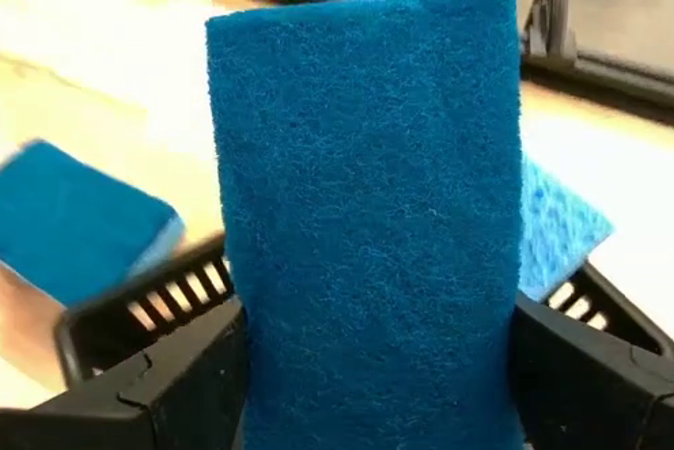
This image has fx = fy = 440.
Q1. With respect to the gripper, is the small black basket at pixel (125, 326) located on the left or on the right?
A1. Left

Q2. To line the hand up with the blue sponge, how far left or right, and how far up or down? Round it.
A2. Left by 0 cm, then up by 3 cm

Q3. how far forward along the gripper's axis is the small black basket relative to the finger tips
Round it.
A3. ~4 cm

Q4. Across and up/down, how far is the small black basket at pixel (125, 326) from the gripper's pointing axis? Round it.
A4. Left by 9 cm, then down by 3 cm

